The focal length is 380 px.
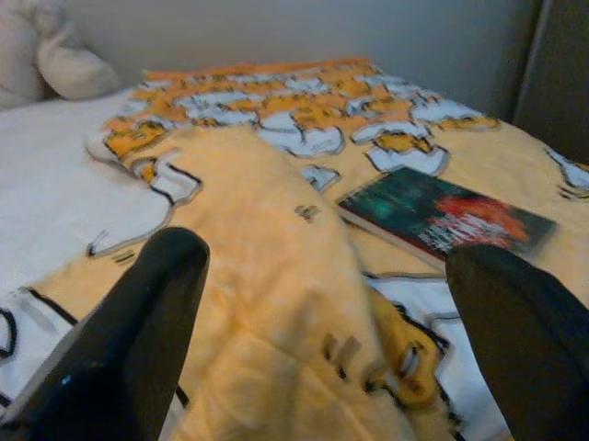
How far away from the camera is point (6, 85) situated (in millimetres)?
1093

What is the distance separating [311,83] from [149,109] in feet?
1.470

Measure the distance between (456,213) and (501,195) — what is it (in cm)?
8.6

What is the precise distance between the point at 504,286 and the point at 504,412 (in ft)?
0.089

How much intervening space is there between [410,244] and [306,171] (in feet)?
0.718

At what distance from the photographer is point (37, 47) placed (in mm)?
1092

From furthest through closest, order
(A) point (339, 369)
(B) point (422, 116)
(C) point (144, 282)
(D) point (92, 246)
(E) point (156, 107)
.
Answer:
(E) point (156, 107), (B) point (422, 116), (D) point (92, 246), (A) point (339, 369), (C) point (144, 282)

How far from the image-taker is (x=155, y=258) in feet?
0.270

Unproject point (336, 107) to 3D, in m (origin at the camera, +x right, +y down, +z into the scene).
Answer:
(0.086, -0.254, 0.836)

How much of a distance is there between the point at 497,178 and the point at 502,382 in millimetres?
487

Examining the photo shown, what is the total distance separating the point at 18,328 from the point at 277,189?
0.279 meters

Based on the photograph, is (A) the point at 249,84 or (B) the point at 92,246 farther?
(A) the point at 249,84

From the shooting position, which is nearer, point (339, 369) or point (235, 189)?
point (339, 369)

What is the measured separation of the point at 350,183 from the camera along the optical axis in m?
0.504

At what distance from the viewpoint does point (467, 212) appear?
429mm

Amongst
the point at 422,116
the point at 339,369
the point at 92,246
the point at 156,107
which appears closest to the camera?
the point at 339,369

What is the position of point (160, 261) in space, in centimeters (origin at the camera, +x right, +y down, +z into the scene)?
(-3.0, 0.9, 8.1)

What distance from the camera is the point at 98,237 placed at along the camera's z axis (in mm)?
449

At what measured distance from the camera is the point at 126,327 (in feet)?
0.202

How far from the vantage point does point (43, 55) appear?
1097mm

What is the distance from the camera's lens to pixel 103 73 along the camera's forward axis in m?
1.138

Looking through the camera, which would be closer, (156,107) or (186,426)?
(186,426)

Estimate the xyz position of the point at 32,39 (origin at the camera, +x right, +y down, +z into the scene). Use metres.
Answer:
(-0.769, -0.531, 1.078)
